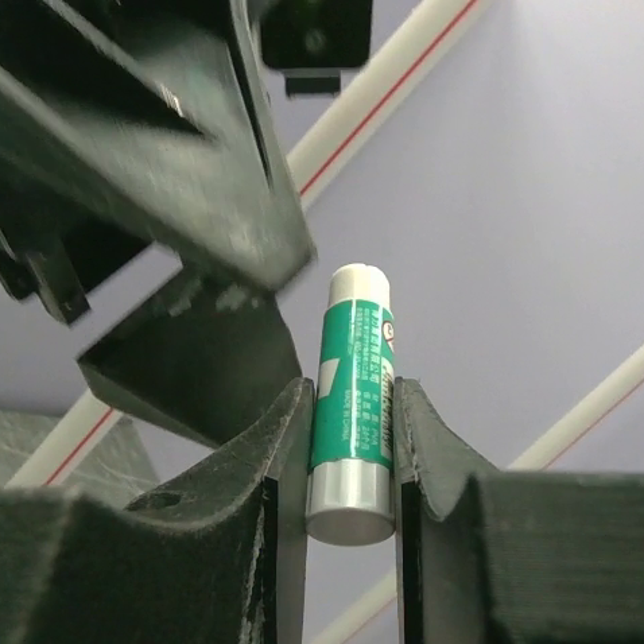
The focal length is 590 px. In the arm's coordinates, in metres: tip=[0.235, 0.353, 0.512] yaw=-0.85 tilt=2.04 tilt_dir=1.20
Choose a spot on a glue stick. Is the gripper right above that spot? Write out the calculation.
Glue stick: pixel (352, 443)
Where the gripper would land: (358, 393)
Offset right in the picture ≈ 0.002 m
Offset up in the picture ≈ -0.023 m
Picture right, in the arm's axes = (cos(yaw), sin(yaw)) = (cos(-0.85), sin(-0.85)) = (0.660, -0.751)
Picture up, in the arm's axes = (-sin(yaw), cos(yaw)) = (0.751, 0.660)
Move = offset right · picture right + offset up · picture up = 0.002 · (0.660, -0.751) + (-0.023) · (0.751, 0.660) = (-0.016, -0.017) m
New position = tip + move = (0.235, 0.353) + (-0.016, -0.017) = (0.219, 0.336) m
Distance to move = √((-0.016)² + (-0.017)²) = 0.023 m
Lined up (within 0.02 m)? 0.023 ≥ 0.02, so no
